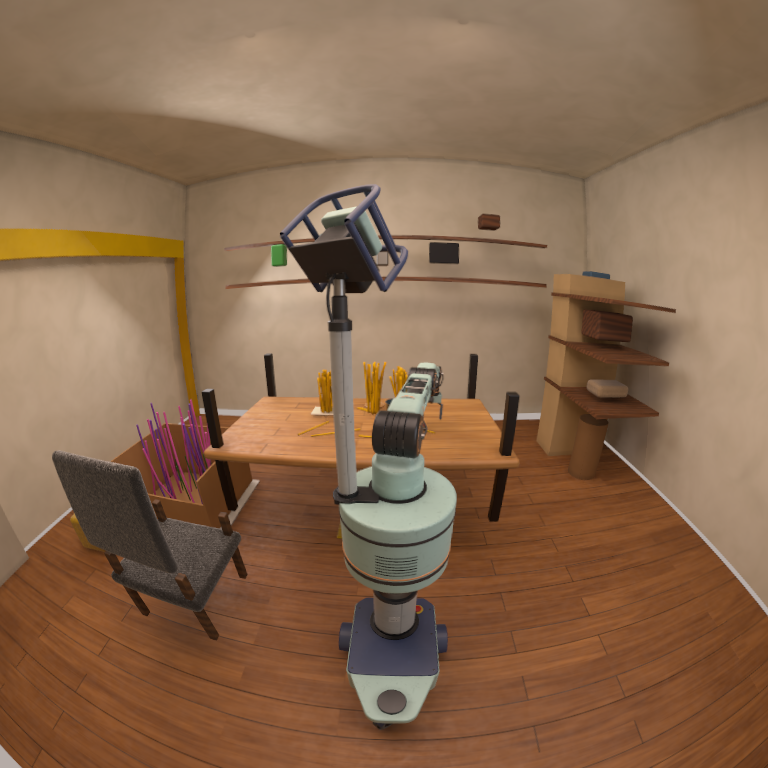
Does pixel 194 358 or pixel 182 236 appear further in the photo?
pixel 194 358

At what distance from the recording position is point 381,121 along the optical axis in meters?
2.251

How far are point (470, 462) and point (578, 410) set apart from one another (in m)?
1.898

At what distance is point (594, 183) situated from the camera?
2842 mm

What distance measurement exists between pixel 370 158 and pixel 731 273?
139.01 inches

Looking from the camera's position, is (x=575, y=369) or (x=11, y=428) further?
(x=575, y=369)

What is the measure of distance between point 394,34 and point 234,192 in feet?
9.366

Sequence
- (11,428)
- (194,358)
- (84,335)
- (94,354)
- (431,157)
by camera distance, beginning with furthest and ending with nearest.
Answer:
(194,358) > (431,157) > (94,354) > (84,335) > (11,428)

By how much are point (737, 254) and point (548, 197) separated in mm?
2368

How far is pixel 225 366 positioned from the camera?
3900 millimetres

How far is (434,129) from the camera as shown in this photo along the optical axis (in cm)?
238.0

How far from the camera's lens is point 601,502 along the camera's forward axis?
2098 millimetres

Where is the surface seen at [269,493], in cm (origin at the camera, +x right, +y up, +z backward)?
(-87.1, -83.3, -237.8)

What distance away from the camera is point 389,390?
389.6cm

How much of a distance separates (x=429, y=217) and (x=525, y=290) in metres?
1.341

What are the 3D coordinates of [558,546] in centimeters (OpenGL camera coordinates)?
(108.9, -101.4, -174.5)

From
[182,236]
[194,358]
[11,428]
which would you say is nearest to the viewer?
[11,428]

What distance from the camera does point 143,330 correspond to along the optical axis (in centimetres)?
289.1

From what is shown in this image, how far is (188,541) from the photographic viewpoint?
1181mm

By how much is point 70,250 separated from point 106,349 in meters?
1.005

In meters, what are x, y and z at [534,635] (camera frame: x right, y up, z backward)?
(0.711, -1.188, -1.173)

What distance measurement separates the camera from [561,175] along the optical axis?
304.7cm
